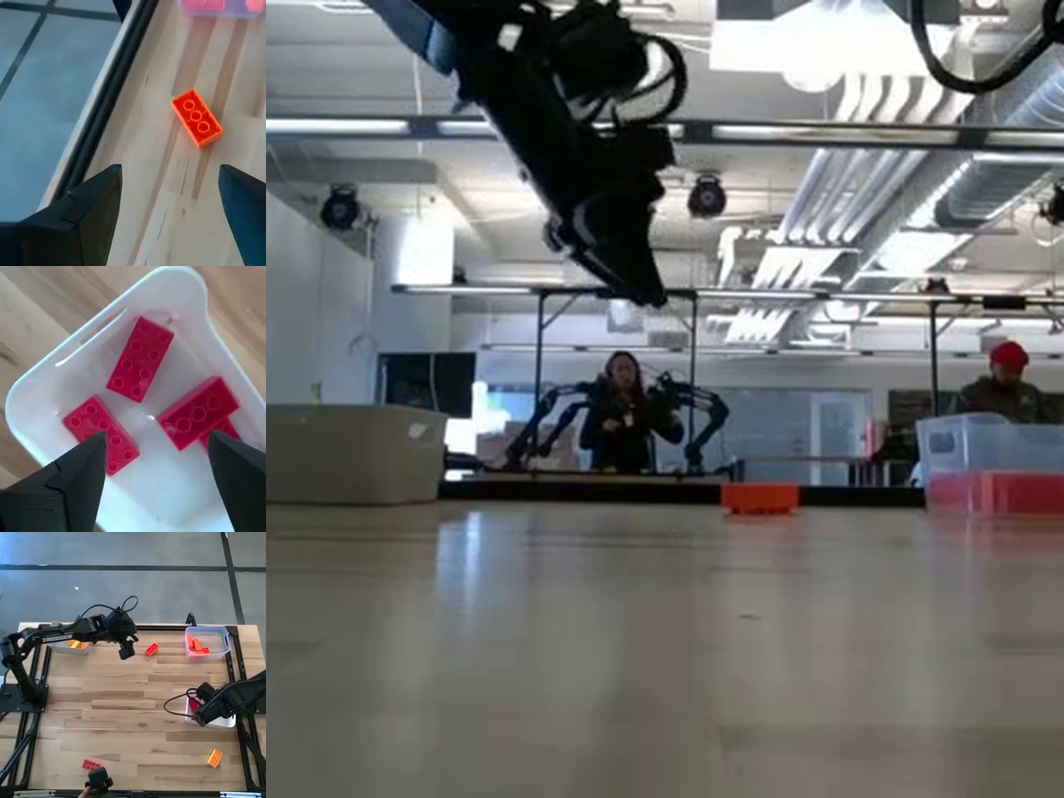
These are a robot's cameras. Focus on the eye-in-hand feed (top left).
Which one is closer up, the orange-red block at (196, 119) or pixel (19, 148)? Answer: orange-red block at (196, 119)
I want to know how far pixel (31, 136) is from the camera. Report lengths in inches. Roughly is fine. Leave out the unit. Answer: 56
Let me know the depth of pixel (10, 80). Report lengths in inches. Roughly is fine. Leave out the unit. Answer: 64
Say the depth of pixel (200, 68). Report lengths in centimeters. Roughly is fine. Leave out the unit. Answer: 32
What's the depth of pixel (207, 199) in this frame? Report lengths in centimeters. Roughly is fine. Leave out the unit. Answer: 26
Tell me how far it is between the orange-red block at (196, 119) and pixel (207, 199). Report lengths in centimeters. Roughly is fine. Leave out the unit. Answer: 9
